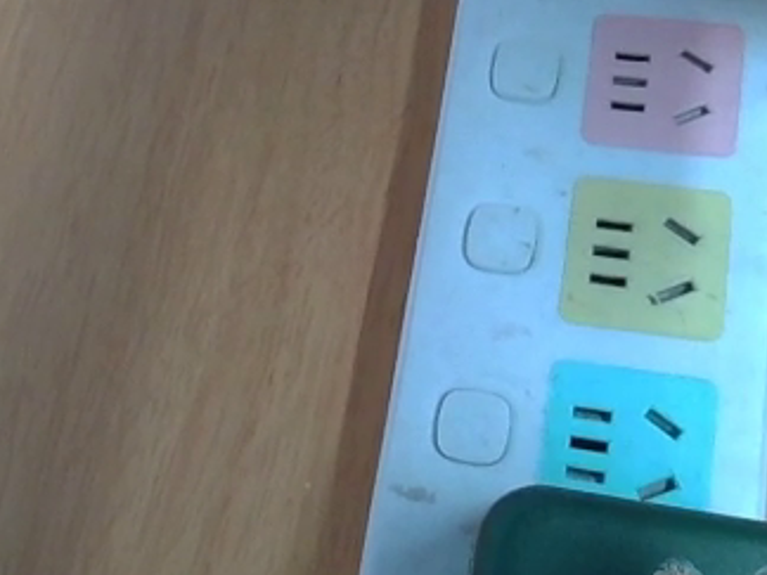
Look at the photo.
Q1. Which direction must the white power strip be moved, horizontally, to be centred in the photograph?
a. left
b. right
A1. a

Q2. The small white button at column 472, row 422 is fixed in place; which horizontal direction should the white power strip be shifted to reach it?
a. right
b. left
A2. b

Q3. Is the measured width of the small white button below 3 cm?
a. Yes
b. No
A3. a

